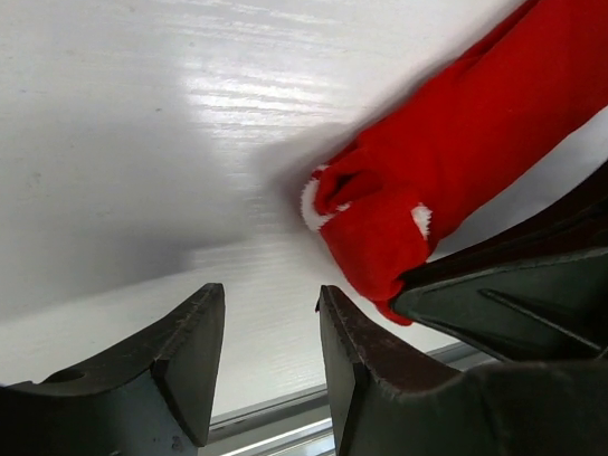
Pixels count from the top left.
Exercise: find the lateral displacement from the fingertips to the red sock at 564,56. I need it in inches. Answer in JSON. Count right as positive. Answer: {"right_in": 4.5}
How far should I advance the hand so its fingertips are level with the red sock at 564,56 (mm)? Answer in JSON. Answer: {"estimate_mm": 81}
